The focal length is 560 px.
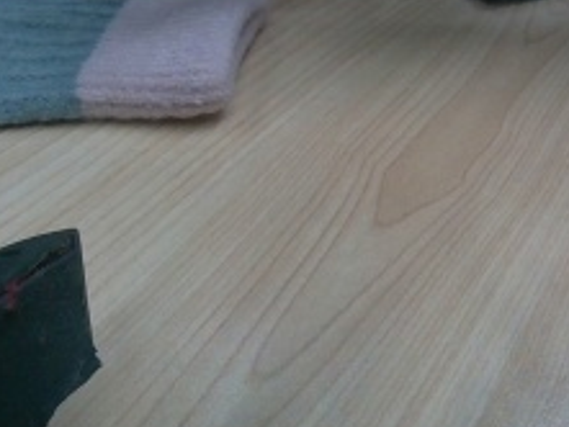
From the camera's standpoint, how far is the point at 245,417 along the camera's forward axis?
4.83 inches

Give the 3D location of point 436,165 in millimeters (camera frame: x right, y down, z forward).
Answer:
(50, -15, 181)

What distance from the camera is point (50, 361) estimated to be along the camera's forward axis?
0.078 meters

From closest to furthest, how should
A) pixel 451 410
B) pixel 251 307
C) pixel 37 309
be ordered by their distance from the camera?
pixel 37 309 < pixel 451 410 < pixel 251 307

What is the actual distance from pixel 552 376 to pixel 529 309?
19 millimetres

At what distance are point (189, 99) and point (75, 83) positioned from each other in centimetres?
3.9

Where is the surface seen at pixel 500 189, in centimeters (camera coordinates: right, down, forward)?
(6.8, -0.8, 17.3)

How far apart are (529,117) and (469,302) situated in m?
0.090

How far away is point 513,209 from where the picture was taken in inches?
6.55

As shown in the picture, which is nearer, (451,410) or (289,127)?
(451,410)

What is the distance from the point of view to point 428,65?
223 mm

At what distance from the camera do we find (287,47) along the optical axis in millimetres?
233

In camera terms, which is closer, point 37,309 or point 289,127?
point 37,309

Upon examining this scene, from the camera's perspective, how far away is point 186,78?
0.190 meters

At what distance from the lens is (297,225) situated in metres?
0.163

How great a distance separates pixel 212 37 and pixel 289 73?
3.3 cm

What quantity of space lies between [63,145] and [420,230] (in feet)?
0.395

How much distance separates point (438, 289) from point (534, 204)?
0.047m

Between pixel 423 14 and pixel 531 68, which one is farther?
pixel 423 14

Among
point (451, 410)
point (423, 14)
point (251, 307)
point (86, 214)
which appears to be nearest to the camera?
point (451, 410)

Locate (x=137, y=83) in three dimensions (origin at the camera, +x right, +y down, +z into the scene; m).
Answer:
(-0.049, -0.044, 0.192)

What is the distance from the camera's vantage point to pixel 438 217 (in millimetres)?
165

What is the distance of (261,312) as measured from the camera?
0.142 metres
